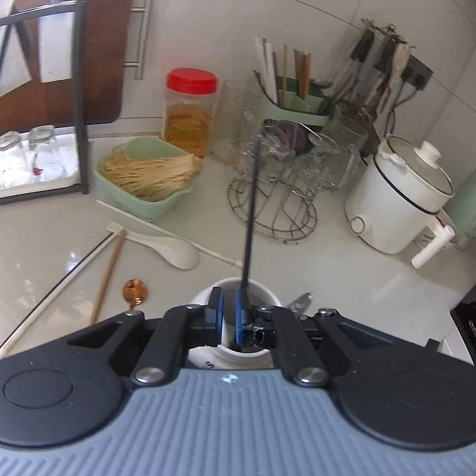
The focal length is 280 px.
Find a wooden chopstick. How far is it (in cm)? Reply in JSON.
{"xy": [107, 271], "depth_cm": 31.8}
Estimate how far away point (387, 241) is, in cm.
45.9
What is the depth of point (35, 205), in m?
0.352
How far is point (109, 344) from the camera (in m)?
0.070
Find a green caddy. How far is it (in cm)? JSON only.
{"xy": [297, 102], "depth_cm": 49.7}
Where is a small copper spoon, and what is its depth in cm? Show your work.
Position in the image: (135, 291)
Opposite edges: (128, 280), (141, 304)
Apparent size = √((141 - 128)² + (304 - 280)²) = 27 px
Physical size ≈ 3.2 cm
Distance = focal length · physical size / apparent size = 280 · 3.2 / 27 = 33.2 cm
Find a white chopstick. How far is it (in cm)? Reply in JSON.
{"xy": [59, 285], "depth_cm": 28.7}
